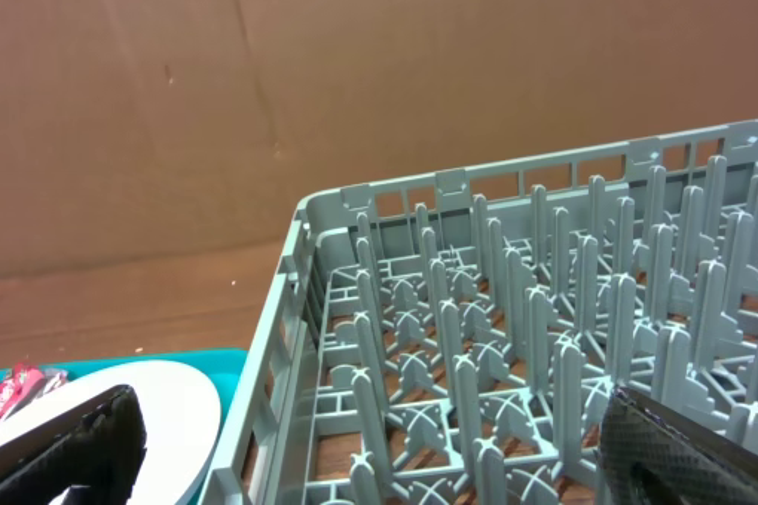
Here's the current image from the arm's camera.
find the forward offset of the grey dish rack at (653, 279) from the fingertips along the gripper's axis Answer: 9.0 inches
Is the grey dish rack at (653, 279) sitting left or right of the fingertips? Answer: right
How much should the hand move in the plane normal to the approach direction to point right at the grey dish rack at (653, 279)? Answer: right by 7.9 inches, down by 3.9 inches
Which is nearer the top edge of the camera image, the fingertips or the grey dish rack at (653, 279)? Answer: the grey dish rack at (653, 279)
